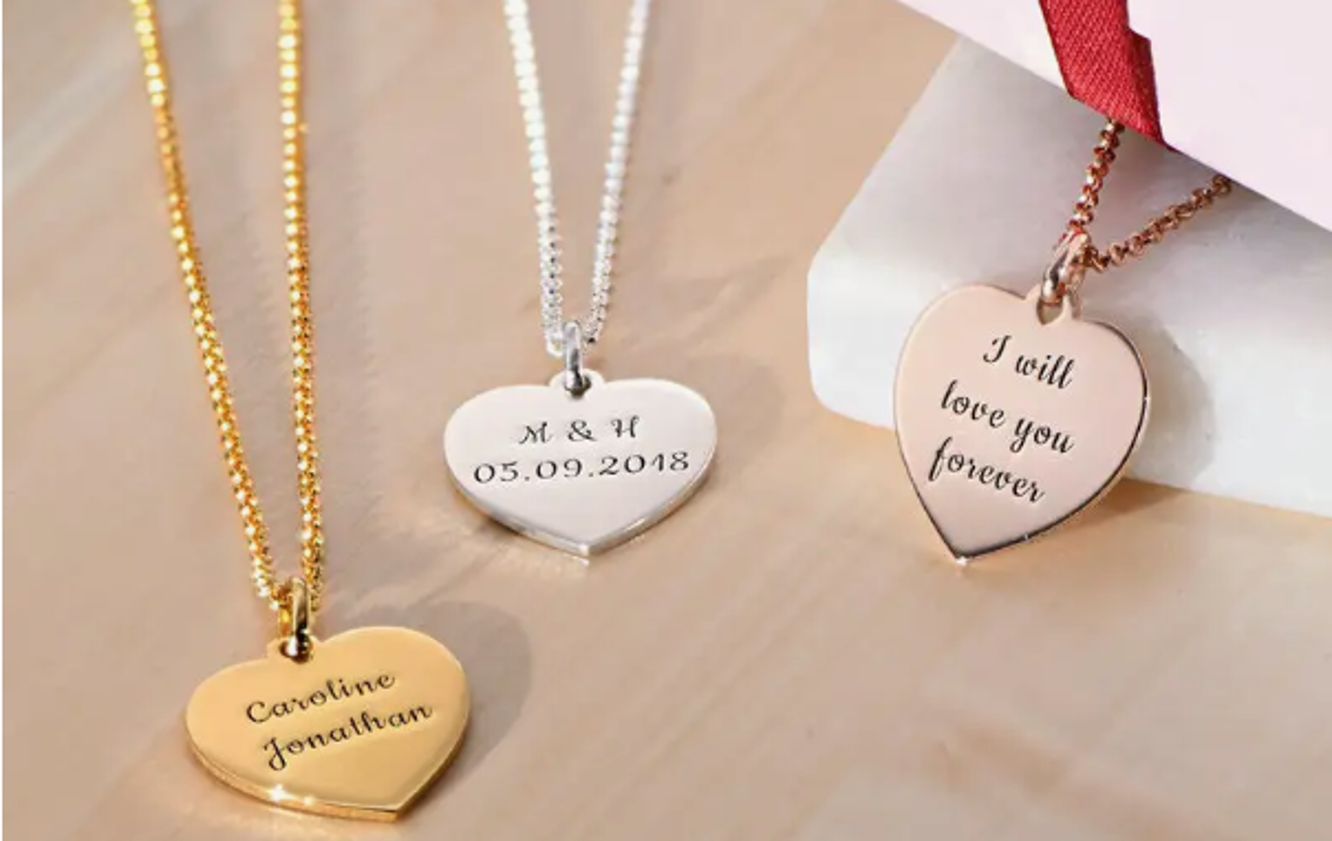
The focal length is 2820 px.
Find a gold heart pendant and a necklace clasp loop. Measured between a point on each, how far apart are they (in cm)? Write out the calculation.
Gold heart pendant: at (336, 722), depth ≈ 19.7 cm
Necklace clasp loop: at (296, 619), depth ≈ 20.2 cm
Offset across the image ≈ 0.8 cm
Depth offset = 20.2 − 19.7 = 0.5 cm
Straight-line distance = √(offset across the image² + depth offset²) = √(0.8² + 0.5²) = 0.9 cm
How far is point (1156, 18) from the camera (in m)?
0.195
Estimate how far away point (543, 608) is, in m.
0.206
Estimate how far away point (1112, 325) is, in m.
0.208
